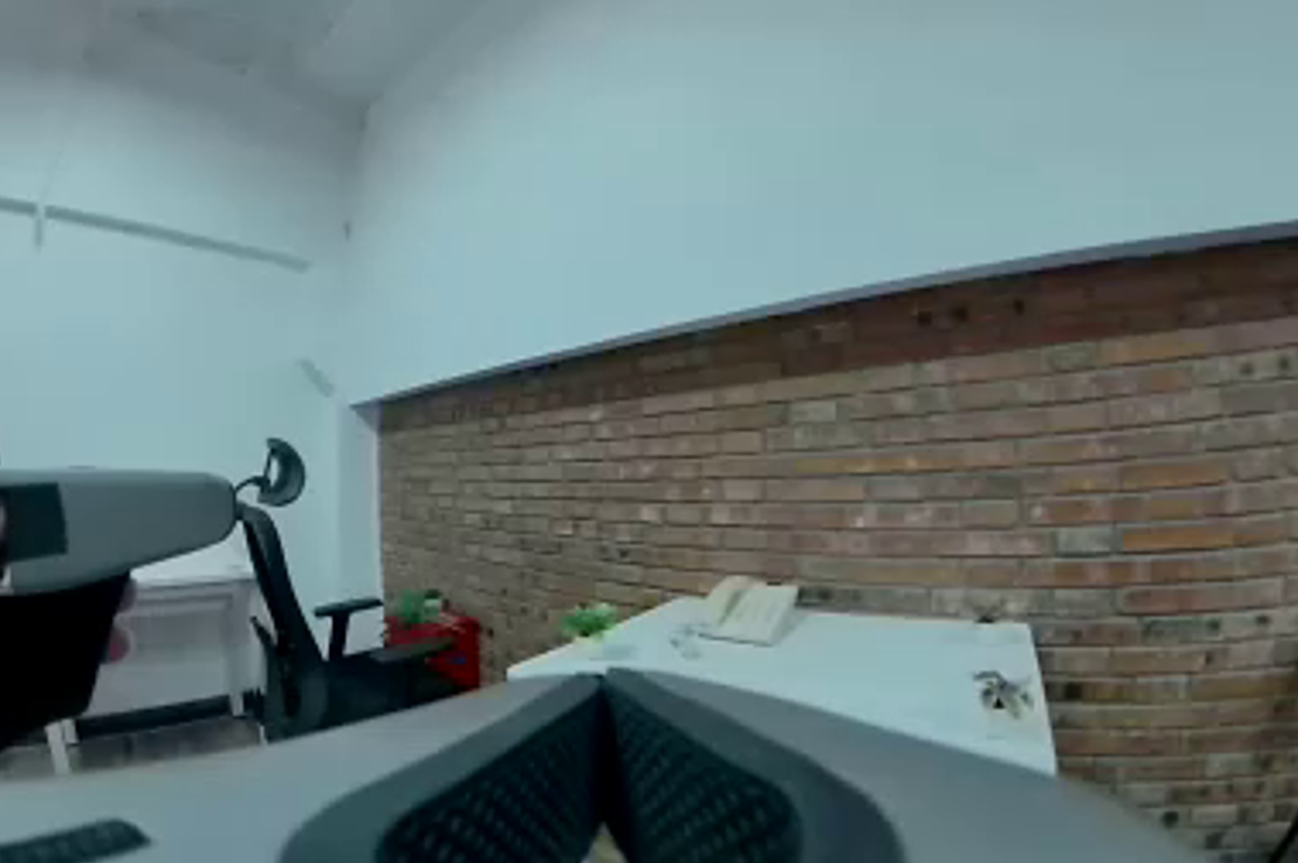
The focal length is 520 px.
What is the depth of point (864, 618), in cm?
99.4
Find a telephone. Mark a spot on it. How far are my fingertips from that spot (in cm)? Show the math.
Where the fingertips would meet: at (568, 661), depth ≈ 10.7 cm
Telephone: at (744, 611), depth ≈ 99.0 cm
Forward = object depth - fingertip depth = 99.0 - 10.7 = 88.3 cm
Right of the fingertips ≈ 29.8 cm
Down from the fingertips ≈ 33.8 cm
Total distance = √(forward² + right² + down²) = √(88.3² + 29.8² + 33.8²) = 99.1 cm
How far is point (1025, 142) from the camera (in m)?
0.71
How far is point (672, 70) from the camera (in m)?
1.22
